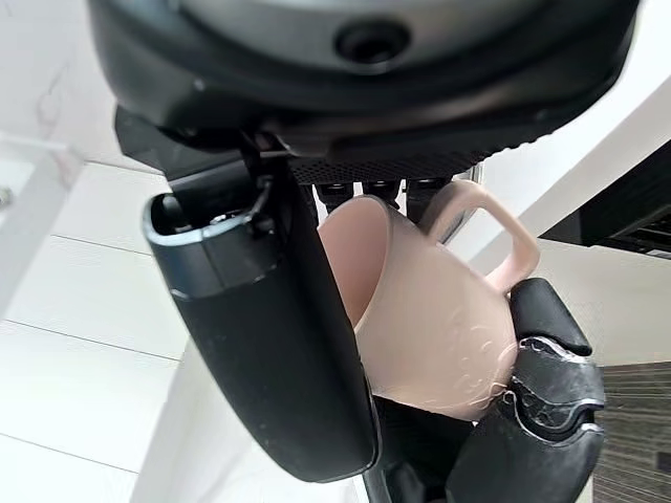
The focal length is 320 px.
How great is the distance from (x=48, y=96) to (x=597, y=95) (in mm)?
1492

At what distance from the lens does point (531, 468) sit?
0.405ft

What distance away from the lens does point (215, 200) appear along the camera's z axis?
0.060 m

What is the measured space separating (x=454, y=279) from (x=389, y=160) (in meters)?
0.071

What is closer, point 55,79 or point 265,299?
point 265,299

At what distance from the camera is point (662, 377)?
2.946 ft

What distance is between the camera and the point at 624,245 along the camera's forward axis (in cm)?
38.0

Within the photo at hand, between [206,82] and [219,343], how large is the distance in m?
0.046

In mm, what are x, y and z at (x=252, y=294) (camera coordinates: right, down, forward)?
(-16, 6, 61)

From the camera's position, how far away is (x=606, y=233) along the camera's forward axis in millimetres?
367

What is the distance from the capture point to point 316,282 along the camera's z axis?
0.066 metres

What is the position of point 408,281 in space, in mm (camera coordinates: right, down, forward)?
(27, 7, 118)

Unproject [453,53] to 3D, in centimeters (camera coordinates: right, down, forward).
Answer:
(1.6, -2.8, 4.2)

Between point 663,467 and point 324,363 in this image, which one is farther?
point 663,467

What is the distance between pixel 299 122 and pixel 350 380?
57 mm

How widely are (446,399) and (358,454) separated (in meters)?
0.063

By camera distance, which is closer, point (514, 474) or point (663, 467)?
point (514, 474)

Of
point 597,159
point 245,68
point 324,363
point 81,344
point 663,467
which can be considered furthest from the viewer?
point 81,344

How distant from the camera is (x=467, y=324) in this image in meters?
0.133

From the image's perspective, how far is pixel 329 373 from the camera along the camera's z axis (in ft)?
0.234

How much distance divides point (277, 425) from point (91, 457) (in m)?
1.283

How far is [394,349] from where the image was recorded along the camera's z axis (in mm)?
122

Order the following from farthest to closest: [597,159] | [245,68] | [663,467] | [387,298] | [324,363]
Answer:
[663,467] → [597,159] → [387,298] → [324,363] → [245,68]
